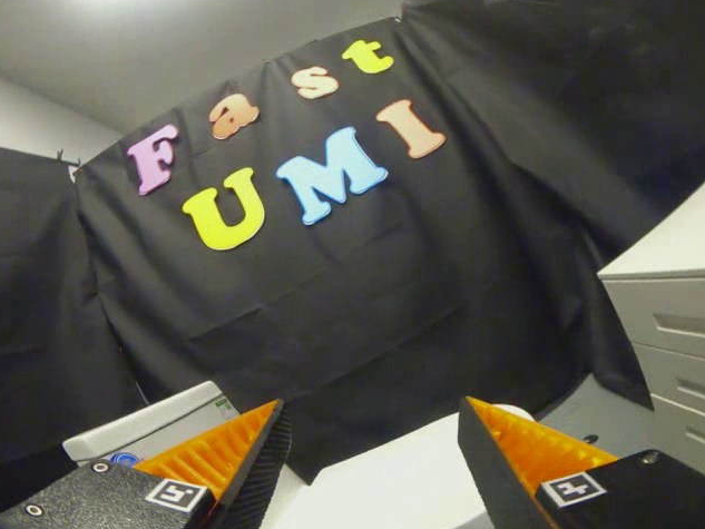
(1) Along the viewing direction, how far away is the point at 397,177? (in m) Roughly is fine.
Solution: 1.3 meters
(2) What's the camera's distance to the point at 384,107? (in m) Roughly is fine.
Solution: 1.4 meters
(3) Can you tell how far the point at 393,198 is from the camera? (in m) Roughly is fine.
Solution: 1.3 meters
